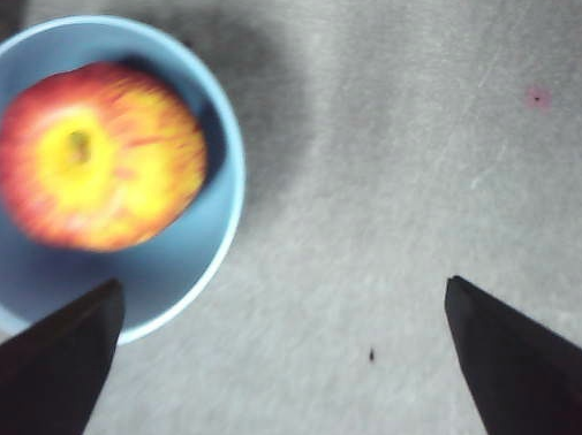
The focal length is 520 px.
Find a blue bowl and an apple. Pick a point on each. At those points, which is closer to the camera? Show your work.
Blue bowl: pixel (17, 280), depth ≈ 20.6 cm
Apple: pixel (99, 151), depth ≈ 18.3 cm
Depths: 18.3 < 20.6
Answer: apple
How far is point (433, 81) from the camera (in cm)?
23.0
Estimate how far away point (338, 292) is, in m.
0.23
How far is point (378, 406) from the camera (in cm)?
23.0
